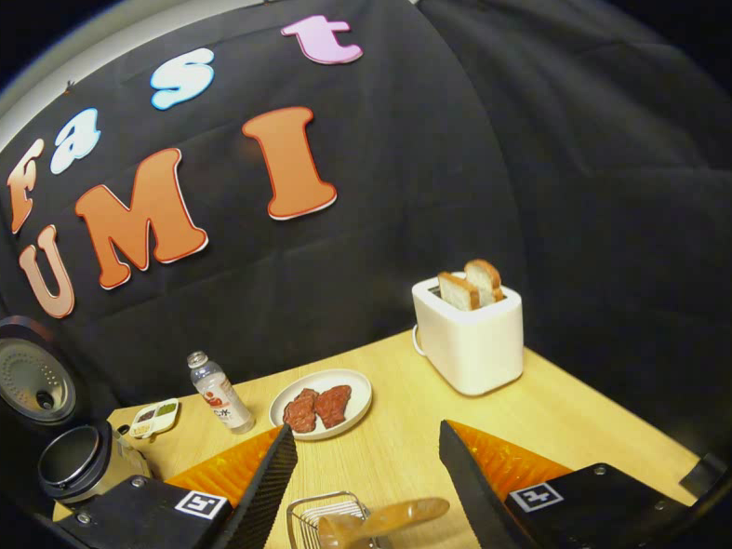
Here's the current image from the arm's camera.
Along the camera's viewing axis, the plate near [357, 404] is 473 mm out.
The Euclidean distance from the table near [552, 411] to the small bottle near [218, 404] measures 545 mm.
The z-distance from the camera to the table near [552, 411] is 307 mm.
